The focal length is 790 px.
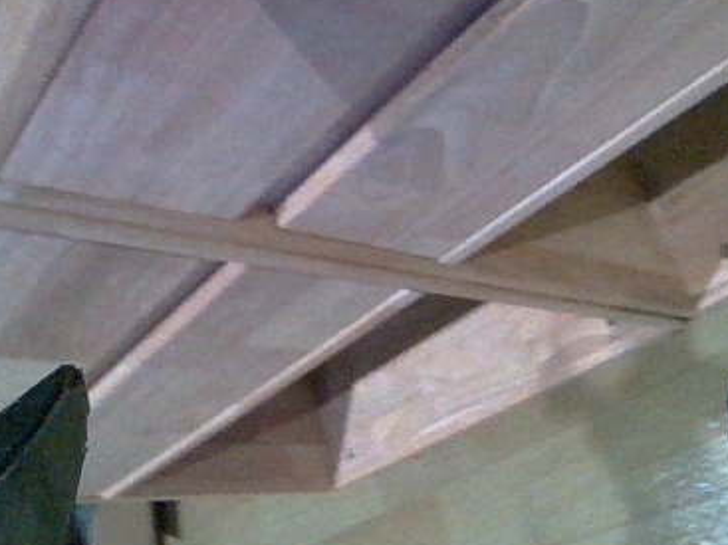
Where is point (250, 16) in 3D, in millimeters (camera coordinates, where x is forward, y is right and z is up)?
(309, -45, 103)

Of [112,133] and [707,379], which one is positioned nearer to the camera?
[112,133]

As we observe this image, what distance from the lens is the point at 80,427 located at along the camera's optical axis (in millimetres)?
98

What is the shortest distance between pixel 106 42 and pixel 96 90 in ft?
0.10

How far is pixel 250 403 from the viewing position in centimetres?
75.7

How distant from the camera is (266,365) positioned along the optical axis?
672 millimetres

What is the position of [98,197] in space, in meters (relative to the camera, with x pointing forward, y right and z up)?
(0.401, -0.137, 0.039)

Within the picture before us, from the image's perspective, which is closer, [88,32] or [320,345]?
[88,32]

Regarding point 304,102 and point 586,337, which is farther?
point 586,337

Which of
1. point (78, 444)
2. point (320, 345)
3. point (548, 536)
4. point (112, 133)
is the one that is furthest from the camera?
point (548, 536)

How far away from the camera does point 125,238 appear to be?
434 millimetres

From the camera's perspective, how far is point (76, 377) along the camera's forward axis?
0.10m

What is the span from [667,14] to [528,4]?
0.256 ft

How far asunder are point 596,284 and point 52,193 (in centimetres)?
50.3

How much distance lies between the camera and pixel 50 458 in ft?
0.29

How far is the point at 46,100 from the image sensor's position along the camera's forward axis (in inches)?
12.79

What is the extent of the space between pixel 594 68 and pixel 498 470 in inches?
28.52

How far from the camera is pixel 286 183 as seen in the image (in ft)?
1.44

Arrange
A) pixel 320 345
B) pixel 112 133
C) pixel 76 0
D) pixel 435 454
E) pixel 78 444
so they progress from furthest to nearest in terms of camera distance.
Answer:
pixel 435 454 → pixel 320 345 → pixel 112 133 → pixel 76 0 → pixel 78 444

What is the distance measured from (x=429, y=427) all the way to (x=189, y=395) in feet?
1.70

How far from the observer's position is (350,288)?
1.878 ft

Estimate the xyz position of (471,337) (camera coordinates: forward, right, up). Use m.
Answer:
(1.093, 0.145, -0.088)

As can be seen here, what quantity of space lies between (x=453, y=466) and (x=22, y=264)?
2.520ft
